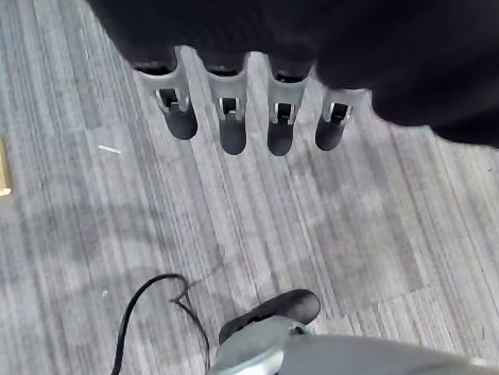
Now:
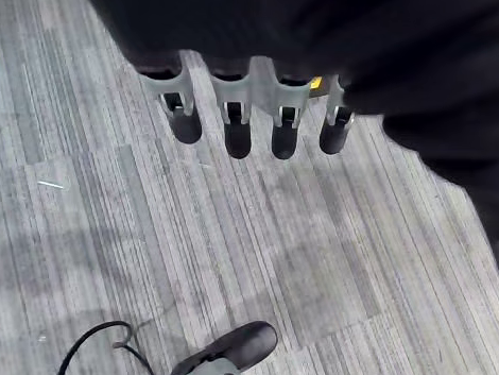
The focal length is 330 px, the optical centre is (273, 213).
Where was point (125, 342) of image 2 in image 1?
[179, 299]
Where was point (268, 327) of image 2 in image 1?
[311, 295]
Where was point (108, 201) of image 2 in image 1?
[162, 167]
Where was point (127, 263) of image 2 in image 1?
[180, 227]
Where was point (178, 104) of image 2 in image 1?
on the gripper
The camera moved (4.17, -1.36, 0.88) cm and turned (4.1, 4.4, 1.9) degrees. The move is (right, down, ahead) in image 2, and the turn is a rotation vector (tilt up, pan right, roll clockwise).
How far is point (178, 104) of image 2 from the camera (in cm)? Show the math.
In image 1: it moves with the camera, so can't triangulate
Estimated depth ≈ 15.9 cm
